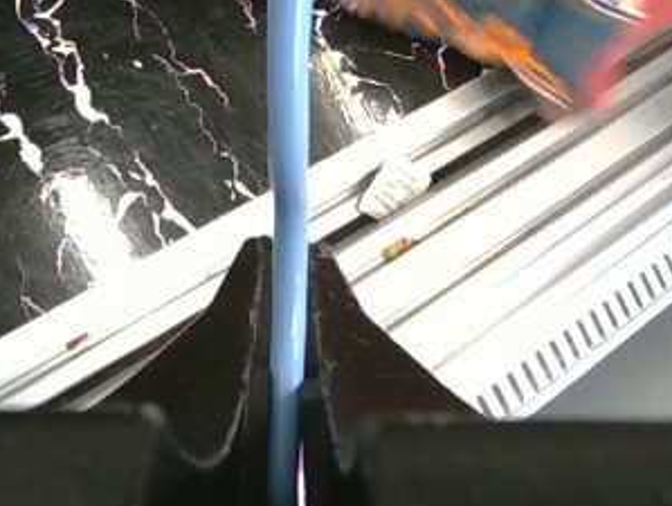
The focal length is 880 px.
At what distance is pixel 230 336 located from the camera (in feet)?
0.34

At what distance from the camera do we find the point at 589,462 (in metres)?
0.03

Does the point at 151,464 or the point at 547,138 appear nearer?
the point at 151,464

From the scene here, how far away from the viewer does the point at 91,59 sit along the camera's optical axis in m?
0.39

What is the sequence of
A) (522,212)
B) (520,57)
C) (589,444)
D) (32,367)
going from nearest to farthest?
(589,444) → (32,367) → (520,57) → (522,212)

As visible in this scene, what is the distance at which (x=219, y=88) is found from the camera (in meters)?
0.41

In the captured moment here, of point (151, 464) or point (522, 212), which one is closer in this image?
point (151, 464)

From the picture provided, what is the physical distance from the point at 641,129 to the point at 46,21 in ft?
1.15

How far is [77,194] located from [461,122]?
8.27 inches

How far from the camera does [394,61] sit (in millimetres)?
458

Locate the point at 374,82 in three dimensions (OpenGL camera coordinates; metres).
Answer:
(0.020, 0.090, -0.452)

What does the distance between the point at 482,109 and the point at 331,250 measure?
121 mm

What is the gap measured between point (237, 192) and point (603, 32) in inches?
7.42

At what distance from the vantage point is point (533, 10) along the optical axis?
1.336ft

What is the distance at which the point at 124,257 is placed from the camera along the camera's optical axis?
1.289 ft

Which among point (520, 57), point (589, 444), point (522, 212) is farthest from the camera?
point (522, 212)

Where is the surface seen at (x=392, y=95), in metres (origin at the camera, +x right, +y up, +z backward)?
(0.029, 0.083, -0.457)

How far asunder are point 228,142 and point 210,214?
3.6 cm

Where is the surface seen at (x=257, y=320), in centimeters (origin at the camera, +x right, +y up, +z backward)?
(-1.0, -0.8, -10.8)

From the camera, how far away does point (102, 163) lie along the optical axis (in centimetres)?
39.0

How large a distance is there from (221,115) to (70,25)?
8.1 cm

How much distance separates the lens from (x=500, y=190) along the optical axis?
1.584 feet
